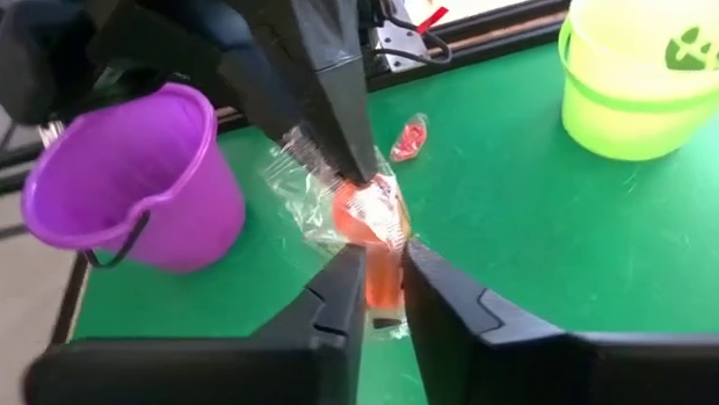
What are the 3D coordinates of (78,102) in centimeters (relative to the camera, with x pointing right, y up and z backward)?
(-10.5, 3.7, -13.9)

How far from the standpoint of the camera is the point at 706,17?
330 millimetres

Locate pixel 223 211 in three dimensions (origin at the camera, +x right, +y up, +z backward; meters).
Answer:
(-0.127, -0.008, -0.349)

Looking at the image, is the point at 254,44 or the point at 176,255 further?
the point at 176,255

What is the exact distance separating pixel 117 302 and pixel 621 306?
18.20 inches

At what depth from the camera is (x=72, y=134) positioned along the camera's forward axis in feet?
1.107

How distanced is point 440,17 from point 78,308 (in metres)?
0.550

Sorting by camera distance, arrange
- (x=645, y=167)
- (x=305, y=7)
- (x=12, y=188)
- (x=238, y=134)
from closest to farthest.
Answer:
(x=305, y=7), (x=645, y=167), (x=238, y=134), (x=12, y=188)

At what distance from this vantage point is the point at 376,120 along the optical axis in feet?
1.481

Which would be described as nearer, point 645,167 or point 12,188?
point 645,167

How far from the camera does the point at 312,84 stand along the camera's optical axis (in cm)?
9.6

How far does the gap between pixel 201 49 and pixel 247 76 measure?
14 millimetres

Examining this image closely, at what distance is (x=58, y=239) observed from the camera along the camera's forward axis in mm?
264

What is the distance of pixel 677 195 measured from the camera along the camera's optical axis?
329 millimetres

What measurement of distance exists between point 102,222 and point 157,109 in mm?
119

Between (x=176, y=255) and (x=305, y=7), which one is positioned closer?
(x=305, y=7)

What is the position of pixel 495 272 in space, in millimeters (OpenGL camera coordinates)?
(117, -60, -325)

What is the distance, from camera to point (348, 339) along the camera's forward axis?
64 millimetres

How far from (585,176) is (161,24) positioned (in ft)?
1.220

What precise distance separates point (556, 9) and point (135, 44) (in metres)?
0.531

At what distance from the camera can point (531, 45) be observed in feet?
1.515

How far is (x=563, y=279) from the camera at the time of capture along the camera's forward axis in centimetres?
31.1

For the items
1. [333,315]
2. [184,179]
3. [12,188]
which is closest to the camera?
[333,315]
